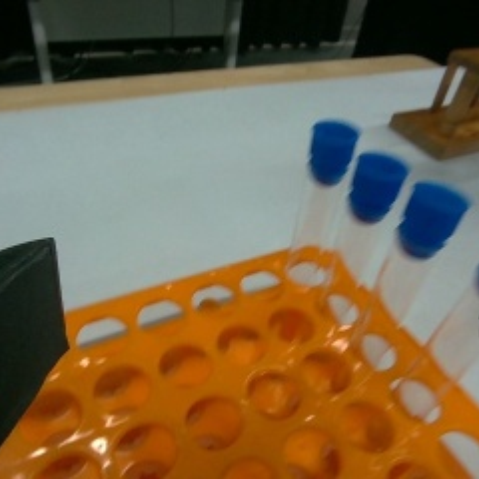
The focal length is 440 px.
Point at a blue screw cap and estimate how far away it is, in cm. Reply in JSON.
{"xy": [380, 176], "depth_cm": 13.1}
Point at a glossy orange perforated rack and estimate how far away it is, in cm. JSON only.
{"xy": [212, 384], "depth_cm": 14.7}
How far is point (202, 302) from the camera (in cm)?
20.7
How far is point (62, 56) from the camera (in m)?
2.035
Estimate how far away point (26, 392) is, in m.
0.074
